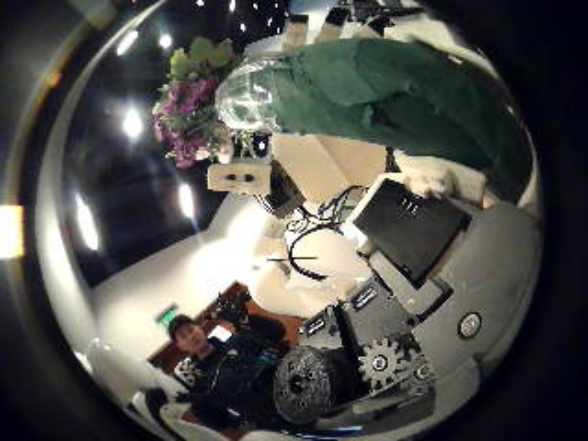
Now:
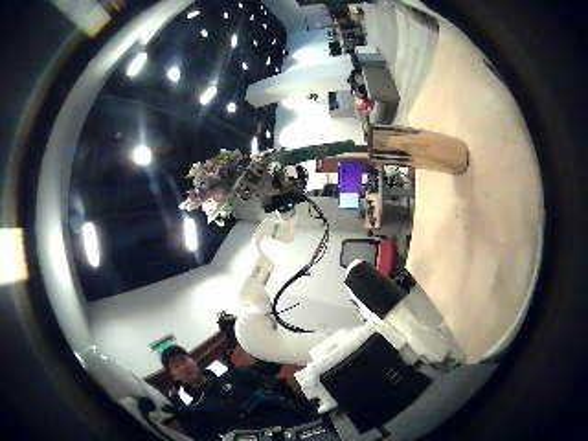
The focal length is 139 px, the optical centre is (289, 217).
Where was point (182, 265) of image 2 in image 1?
[180, 233]
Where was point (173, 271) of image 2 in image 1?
[171, 240]
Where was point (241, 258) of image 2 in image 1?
[239, 222]
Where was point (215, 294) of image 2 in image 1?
[216, 260]
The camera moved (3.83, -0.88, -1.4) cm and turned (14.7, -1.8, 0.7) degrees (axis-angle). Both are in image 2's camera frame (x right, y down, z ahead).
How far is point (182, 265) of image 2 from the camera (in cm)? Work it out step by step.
Match in image 1: (180, 233)
Lens distortion: too large to triangulate
Estimated depth: about 261.6 cm
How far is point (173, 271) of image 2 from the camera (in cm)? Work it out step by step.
Match in image 1: (171, 240)
Lens distortion: too large to triangulate
Estimated depth: about 241.0 cm
